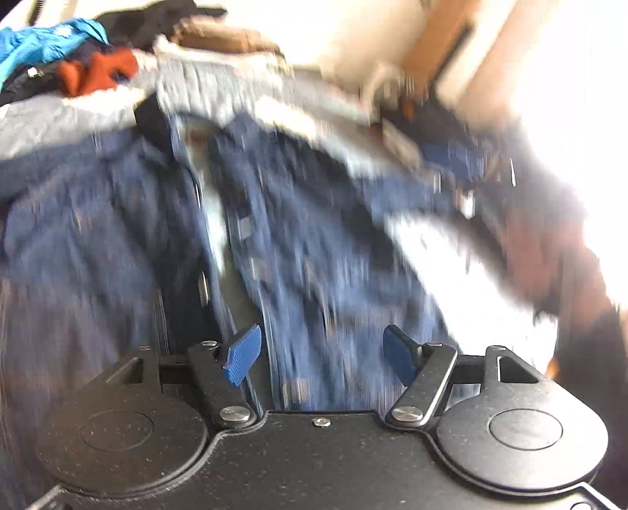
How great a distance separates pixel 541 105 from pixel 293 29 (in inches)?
57.72

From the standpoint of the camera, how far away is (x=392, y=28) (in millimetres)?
1587

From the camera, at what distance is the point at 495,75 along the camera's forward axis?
4.218 feet

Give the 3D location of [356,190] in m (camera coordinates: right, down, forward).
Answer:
(0.057, -0.117, 0.487)

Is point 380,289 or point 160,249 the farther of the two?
point 380,289

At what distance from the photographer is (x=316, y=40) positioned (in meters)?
1.46

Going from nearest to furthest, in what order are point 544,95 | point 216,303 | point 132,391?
1. point 132,391
2. point 216,303
3. point 544,95

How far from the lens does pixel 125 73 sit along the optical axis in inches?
21.40

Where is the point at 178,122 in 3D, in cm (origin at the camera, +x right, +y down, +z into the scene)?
(-26.2, -25.0, 44.7)

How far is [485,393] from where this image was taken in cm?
6.5

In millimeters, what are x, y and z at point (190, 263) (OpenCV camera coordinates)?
(-128, 4, 267)

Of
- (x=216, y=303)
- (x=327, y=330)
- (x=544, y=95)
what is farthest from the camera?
(x=544, y=95)

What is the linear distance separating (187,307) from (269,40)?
57.18 inches

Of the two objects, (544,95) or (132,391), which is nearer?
(132,391)

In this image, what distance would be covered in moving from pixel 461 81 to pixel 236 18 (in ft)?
4.69

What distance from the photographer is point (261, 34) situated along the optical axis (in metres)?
1.07

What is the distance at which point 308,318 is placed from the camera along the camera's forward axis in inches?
11.62

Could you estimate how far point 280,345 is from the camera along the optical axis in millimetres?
247

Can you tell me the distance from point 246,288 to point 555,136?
64.65 inches

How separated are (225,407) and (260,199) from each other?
1.184 ft

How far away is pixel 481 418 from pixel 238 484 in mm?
56

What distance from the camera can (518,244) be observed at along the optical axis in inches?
25.05
